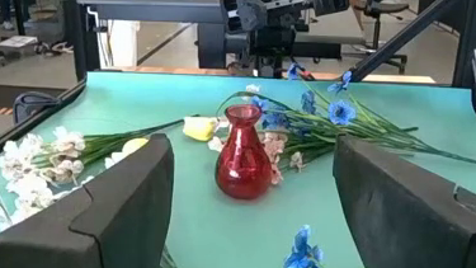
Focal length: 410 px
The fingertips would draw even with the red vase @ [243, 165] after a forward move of 31 cm.
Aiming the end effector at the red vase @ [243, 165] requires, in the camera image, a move down.
